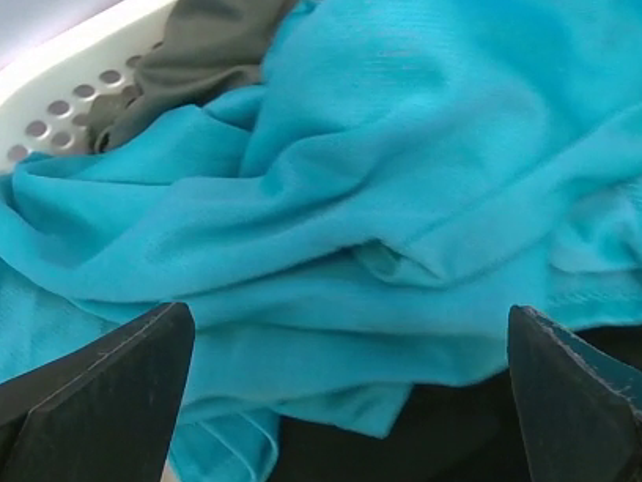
* **deeper of the spot at (47, 205) and the spot at (315, 218):** The spot at (47, 205).
* **further back: the spot at (411, 136) or the spot at (287, 331):** The spot at (287, 331).
* **less depth (the spot at (605, 457) vs the spot at (627, 150)):** The spot at (605, 457).
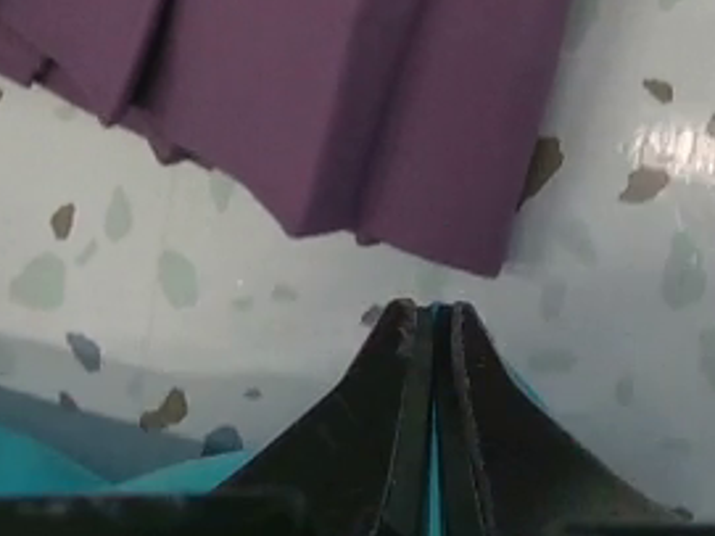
* **deeper of the spot at (507, 500) and the spot at (149, 315):** The spot at (149, 315).
* **further back: the spot at (127, 378) or the spot at (339, 207):** The spot at (127, 378).
* **less depth (the spot at (180, 370) vs the spot at (362, 434)):** The spot at (362, 434).
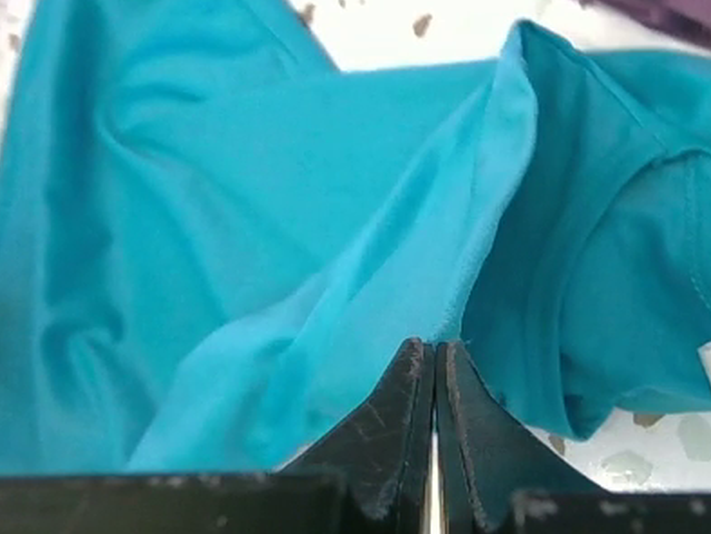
* **deeper of the spot at (380, 57) and the spot at (8, 125):** The spot at (8, 125).
* **further back: the spot at (382, 413) or the spot at (654, 105):** The spot at (654, 105).
* **less depth (the spot at (149, 38) vs the spot at (710, 98)):** The spot at (710, 98).
